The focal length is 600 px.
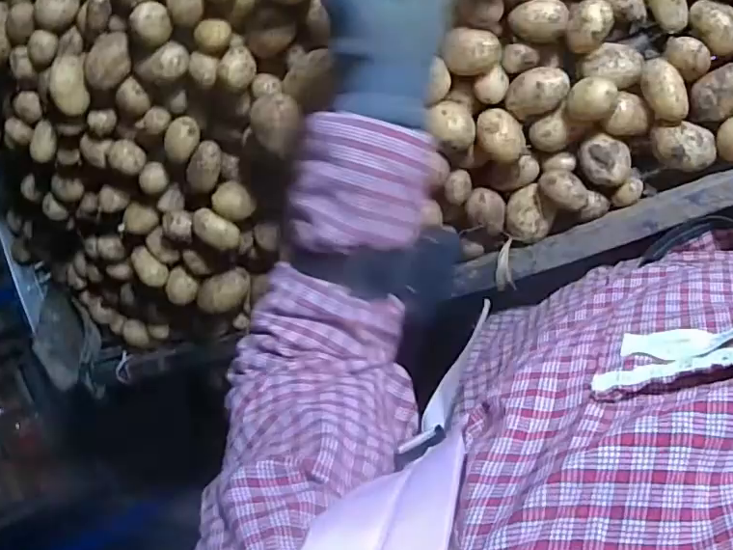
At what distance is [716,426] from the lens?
18.2cm

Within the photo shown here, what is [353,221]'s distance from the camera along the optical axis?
38.2cm

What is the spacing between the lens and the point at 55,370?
42.69 inches

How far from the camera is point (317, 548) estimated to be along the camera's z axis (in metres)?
0.21

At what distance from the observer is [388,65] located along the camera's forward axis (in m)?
0.38

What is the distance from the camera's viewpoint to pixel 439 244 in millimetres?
421

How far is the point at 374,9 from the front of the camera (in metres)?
0.37

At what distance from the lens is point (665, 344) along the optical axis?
0.842 ft

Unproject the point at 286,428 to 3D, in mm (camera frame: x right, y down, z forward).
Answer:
(-43, 85, 316)

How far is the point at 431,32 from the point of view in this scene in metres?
0.38
